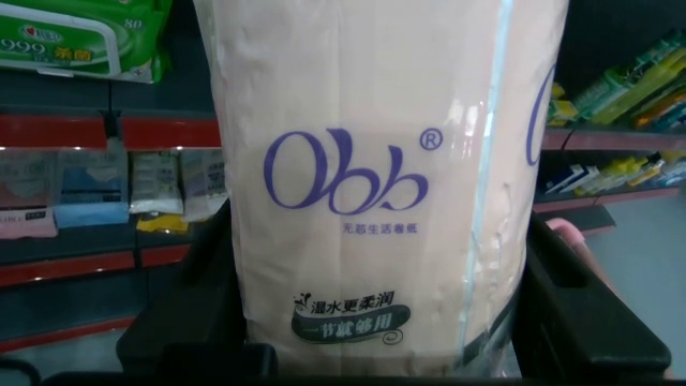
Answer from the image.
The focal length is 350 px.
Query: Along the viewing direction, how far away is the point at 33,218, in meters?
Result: around 0.623 m
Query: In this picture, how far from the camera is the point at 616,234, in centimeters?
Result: around 184.8 cm
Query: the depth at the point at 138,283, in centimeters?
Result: around 98.3 cm
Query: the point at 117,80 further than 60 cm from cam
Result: no
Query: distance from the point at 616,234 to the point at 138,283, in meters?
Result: around 2.204 m
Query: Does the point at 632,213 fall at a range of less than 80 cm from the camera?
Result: no
